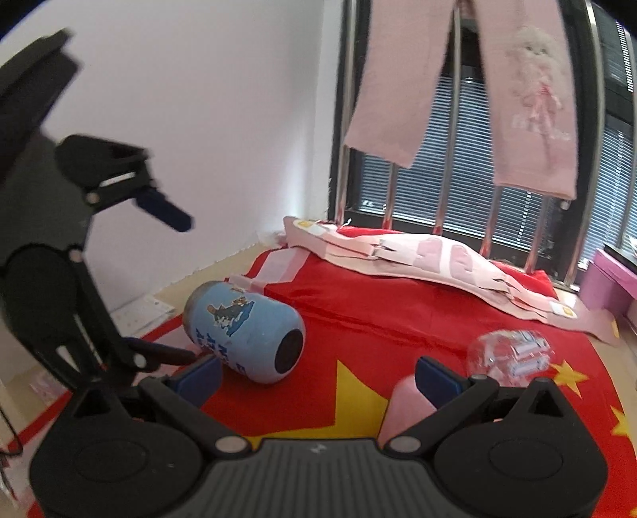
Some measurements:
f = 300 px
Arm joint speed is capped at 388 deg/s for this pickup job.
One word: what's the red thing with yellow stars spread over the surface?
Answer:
Flag
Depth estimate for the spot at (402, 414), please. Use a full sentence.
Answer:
The spot at (402, 414) has a depth from the camera of 16.9 centimetres.
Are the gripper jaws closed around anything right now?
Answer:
No, they're open and empty.
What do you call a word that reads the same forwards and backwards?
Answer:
It's called a palindrome.
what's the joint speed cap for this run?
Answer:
The joint speed is capped at 388 deg/s.
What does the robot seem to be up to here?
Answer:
Reaching to pick up items off a ledge
